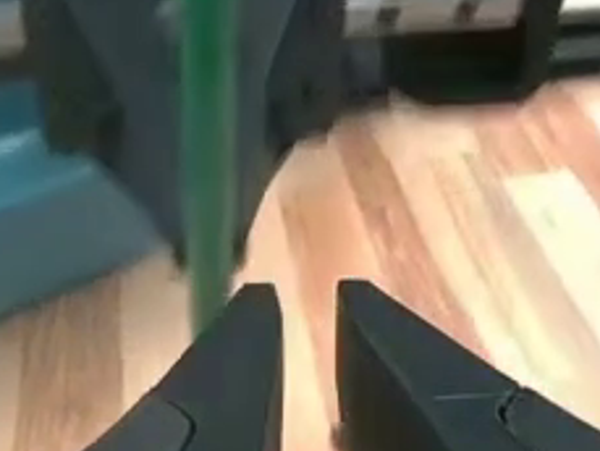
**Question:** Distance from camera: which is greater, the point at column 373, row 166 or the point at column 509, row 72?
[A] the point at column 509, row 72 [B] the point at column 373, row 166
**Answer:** B

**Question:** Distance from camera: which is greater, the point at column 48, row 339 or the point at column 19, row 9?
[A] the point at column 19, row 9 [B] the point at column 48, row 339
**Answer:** B

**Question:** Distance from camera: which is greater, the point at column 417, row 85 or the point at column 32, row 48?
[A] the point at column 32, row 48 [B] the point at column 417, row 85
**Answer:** B

